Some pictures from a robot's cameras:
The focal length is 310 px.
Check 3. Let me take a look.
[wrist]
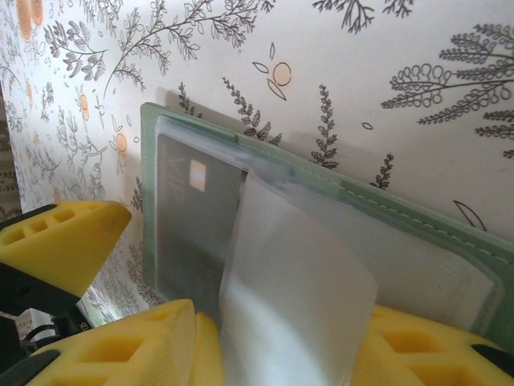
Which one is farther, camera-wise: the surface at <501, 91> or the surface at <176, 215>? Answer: the surface at <176, 215>
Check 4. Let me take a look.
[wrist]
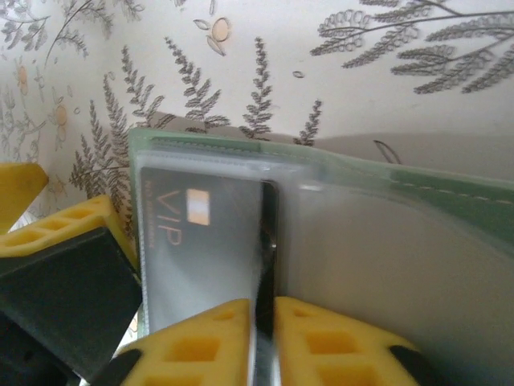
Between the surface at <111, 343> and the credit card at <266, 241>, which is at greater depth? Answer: the surface at <111, 343>
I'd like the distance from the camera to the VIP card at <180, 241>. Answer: roughly 0.113 m
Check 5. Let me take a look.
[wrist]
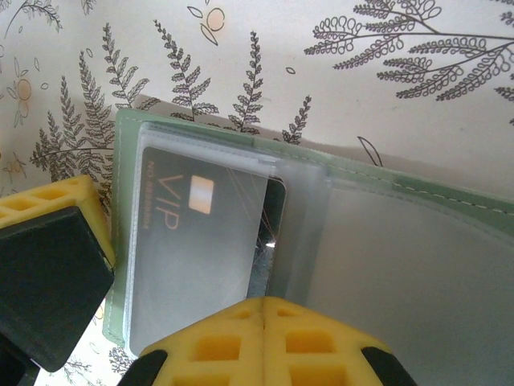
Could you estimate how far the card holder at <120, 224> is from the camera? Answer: roughly 0.133 m
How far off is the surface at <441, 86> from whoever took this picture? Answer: roughly 0.076 m
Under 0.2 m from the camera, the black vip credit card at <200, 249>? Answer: yep
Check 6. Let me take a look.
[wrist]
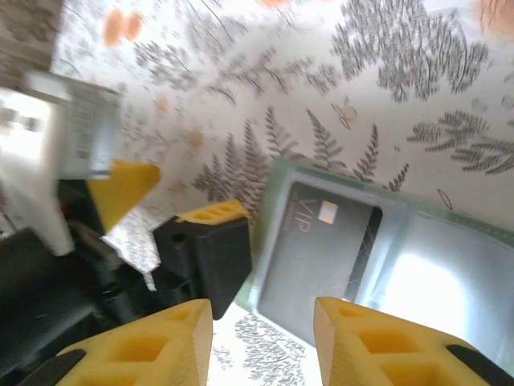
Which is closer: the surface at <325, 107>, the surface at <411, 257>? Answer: the surface at <411, 257>
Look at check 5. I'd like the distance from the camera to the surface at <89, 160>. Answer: roughly 0.145 m
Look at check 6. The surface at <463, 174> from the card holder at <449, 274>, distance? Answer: roughly 0.047 m
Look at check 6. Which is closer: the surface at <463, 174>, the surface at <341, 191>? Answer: the surface at <463, 174>
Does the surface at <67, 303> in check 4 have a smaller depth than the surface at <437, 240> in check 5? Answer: nope
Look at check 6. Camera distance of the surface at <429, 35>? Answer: roughly 0.157 m
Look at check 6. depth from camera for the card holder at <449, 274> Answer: roughly 0.146 m
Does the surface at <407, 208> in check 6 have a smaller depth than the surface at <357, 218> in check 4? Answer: nope
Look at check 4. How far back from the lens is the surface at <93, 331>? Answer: roughly 0.116 m
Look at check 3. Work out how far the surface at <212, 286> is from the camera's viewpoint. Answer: roughly 0.128 m
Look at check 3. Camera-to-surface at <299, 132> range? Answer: roughly 0.101 m
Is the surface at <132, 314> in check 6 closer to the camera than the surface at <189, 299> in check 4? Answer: nope
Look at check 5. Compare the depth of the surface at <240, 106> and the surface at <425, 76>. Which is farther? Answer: the surface at <240, 106>
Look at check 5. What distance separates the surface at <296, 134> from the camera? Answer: roughly 0.096 m
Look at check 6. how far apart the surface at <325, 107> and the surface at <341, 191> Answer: roughly 0.052 m
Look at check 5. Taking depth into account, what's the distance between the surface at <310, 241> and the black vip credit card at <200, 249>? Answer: roughly 0.039 m
